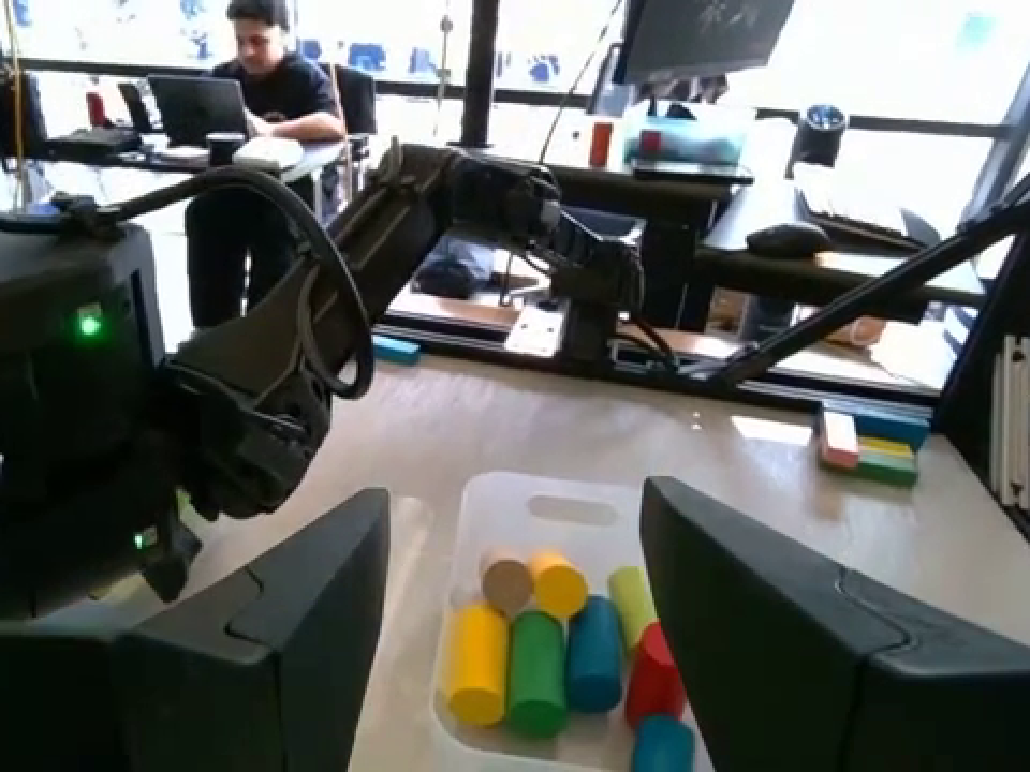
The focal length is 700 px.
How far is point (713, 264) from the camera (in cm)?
97.1
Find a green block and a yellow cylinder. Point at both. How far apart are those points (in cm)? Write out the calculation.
Green block: at (880, 468), depth ≈ 58.6 cm
Yellow cylinder: at (479, 640), depth ≈ 37.9 cm
Offset across the image ≈ 36.4 cm
Depth offset = 58.6 − 37.9 = 20.7 cm
Distance = √(offset across the image² + depth offset²) = √(36.4² + 20.7²) = 41.9 cm
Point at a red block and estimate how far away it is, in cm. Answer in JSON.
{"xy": [657, 698], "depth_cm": 34.2}
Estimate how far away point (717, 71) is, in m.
1.161
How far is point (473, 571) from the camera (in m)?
0.411
